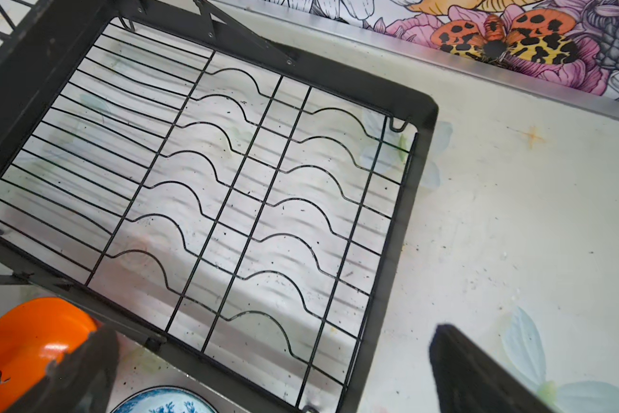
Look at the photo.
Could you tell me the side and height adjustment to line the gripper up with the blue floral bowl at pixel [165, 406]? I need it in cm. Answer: 9.0 cm to the left / 20.6 cm down.
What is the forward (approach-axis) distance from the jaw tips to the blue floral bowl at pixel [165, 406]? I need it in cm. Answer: 9.3 cm.
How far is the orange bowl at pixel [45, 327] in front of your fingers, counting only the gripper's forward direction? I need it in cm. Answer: 13.2 cm.
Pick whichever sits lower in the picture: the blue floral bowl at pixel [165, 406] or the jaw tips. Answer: The blue floral bowl at pixel [165, 406].
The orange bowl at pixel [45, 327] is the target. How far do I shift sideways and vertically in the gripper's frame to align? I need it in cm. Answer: 20.2 cm to the left / 16.2 cm down.
